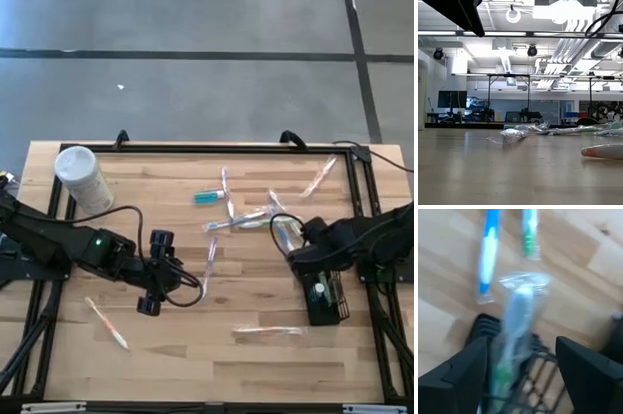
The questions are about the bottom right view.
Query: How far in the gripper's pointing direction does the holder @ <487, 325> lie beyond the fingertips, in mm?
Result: Something like 97 mm.
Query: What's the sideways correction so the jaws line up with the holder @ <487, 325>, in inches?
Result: It's 1.3 in left.
